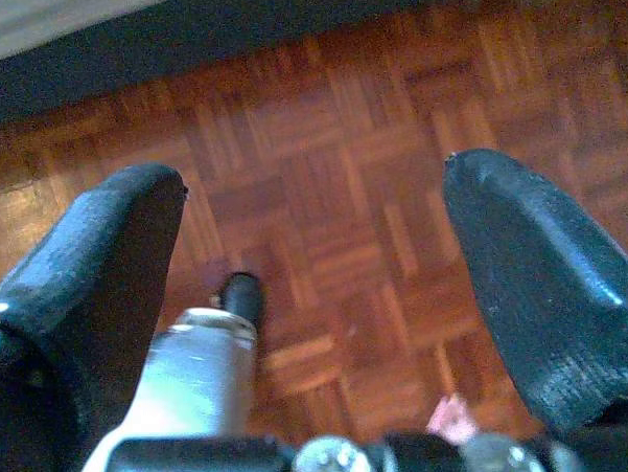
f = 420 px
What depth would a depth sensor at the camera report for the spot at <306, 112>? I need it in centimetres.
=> approximately 68.1 cm
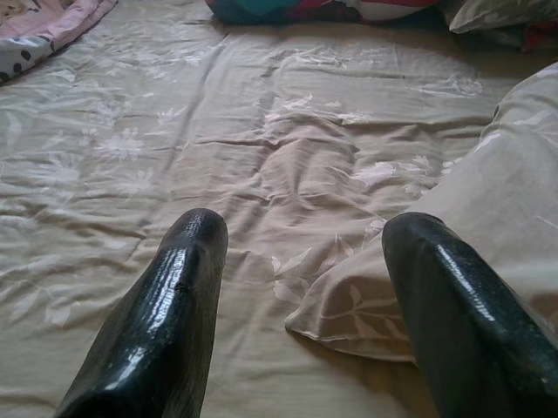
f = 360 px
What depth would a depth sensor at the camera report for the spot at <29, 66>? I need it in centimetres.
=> approximately 73.9 cm
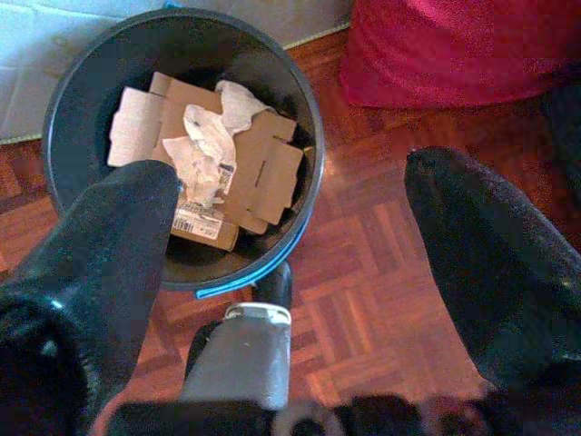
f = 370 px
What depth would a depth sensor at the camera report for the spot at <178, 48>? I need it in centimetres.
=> approximately 42.5 cm
